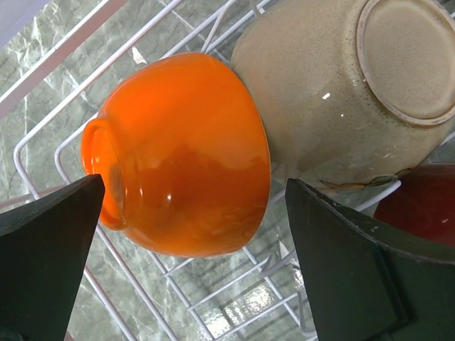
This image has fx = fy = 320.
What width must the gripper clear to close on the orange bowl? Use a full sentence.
The real-world width of the orange bowl is close to 0.079m.
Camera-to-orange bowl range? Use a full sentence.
By my estimate, the orange bowl is 0.137m from the camera.
